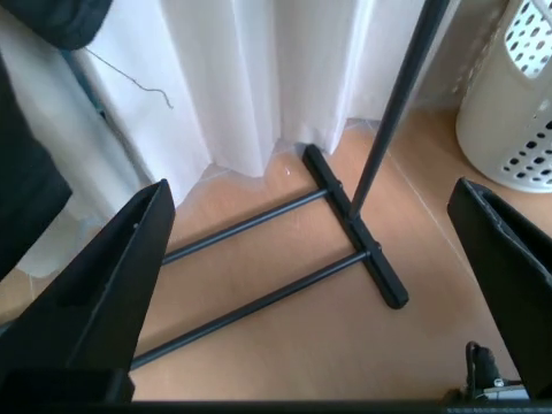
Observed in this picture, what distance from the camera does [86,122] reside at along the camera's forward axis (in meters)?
0.54

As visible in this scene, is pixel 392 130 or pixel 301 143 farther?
pixel 301 143

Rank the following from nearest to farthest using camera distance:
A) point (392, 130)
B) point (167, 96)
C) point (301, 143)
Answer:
point (392, 130), point (167, 96), point (301, 143)

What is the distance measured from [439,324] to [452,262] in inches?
5.40

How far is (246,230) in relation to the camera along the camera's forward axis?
2.688ft

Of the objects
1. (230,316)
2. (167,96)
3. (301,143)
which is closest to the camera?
(167,96)

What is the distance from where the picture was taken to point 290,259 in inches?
30.97

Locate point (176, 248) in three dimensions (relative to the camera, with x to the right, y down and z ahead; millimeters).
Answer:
(-211, 90, 803)

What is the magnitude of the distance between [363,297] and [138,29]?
1.979 feet

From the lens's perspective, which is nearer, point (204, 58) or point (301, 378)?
point (204, 58)

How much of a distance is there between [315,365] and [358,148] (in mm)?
506

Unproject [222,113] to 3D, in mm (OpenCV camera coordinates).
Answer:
(-94, -166, 666)

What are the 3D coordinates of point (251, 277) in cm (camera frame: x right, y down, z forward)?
(-5.0, 14.5, 77.0)

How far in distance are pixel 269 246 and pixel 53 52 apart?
0.51 m

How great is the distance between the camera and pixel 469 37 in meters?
0.80

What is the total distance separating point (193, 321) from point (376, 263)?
38.0 centimetres

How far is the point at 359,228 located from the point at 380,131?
298 millimetres

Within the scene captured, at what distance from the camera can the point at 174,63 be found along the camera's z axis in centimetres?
58.4

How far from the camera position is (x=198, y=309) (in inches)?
29.24

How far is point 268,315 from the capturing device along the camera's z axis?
2.413ft

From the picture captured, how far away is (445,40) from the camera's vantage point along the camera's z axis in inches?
31.70

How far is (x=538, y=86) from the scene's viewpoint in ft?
2.00

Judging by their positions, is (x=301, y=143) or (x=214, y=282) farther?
(x=301, y=143)
